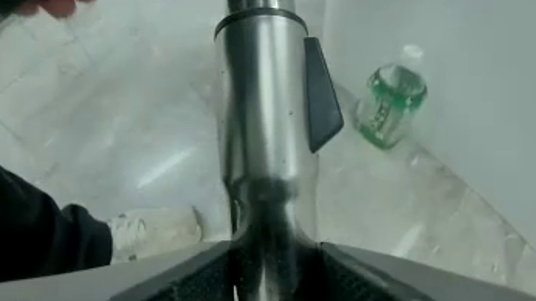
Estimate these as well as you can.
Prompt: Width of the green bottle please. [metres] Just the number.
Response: 0.090

